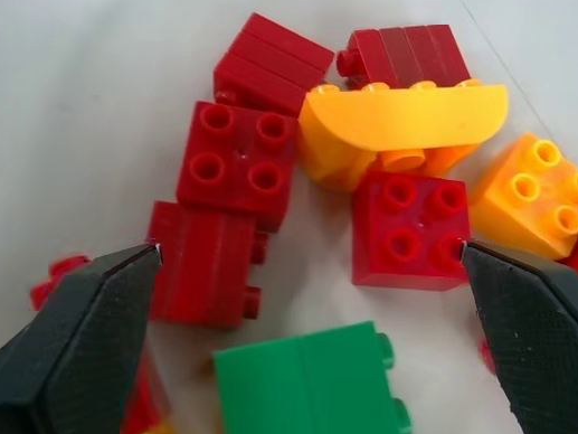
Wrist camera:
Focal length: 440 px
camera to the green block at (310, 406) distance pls The camera is 9.8 centimetres from the green block at (310, 406).
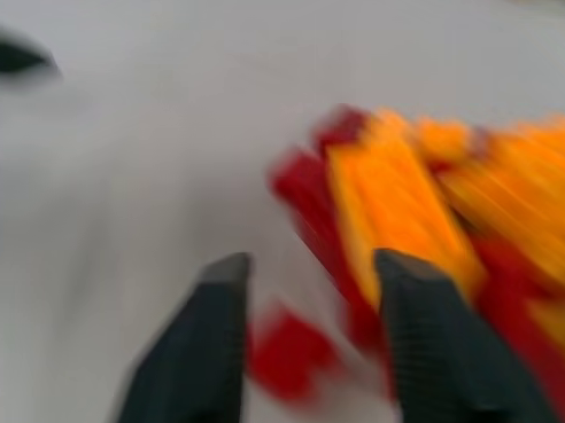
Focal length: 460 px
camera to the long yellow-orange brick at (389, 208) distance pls The camera is 18.6 centimetres from the long yellow-orange brick at (389, 208).
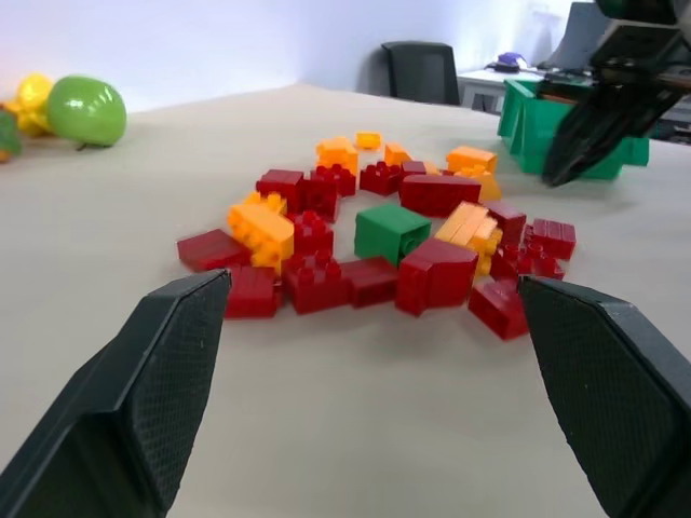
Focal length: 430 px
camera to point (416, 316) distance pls The camera is 24.3 centimetres from point (416, 316).
